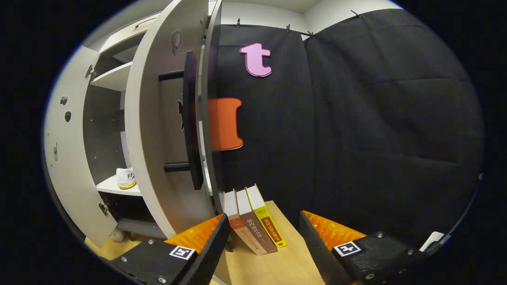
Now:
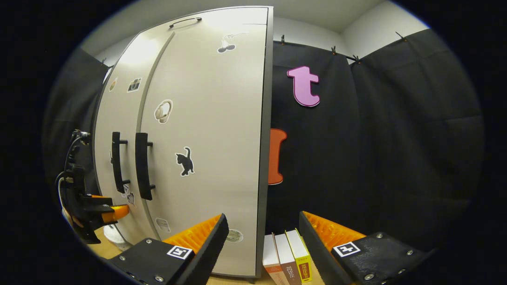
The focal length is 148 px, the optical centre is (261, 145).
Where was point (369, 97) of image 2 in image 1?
[323, 65]
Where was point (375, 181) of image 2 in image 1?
[336, 143]
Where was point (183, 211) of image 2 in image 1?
hidden
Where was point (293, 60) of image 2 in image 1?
[246, 39]
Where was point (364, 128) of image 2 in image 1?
[319, 93]
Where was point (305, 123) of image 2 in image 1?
[257, 92]
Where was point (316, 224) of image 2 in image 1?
on the gripper
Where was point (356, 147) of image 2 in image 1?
[312, 113]
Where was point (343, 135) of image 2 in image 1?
[297, 101]
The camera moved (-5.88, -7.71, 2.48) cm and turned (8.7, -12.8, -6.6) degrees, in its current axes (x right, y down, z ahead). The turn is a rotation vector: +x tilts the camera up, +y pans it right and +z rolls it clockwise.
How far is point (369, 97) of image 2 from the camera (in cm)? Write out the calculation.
Match in image 1: (323, 65)
Lens distortion: too large to triangulate
Depth by eye ≈ 75.4 cm
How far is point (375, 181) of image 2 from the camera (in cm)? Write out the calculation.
Match in image 1: (336, 143)
Lens distortion: too large to triangulate
Depth by eye ≈ 66.0 cm
